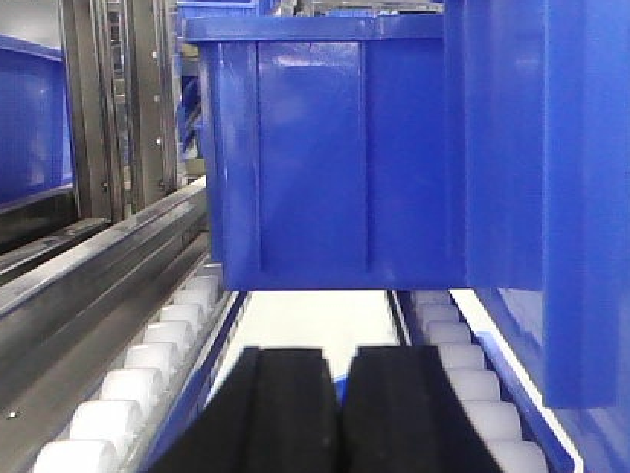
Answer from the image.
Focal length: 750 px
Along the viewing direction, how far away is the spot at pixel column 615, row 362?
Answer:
197 mm.
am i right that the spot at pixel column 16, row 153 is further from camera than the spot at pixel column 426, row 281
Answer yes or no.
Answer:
Yes.
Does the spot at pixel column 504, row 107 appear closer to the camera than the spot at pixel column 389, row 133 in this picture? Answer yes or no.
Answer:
Yes.
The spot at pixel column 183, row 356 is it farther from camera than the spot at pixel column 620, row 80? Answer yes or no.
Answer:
Yes.
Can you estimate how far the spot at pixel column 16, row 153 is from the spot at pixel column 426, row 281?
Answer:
552 mm.
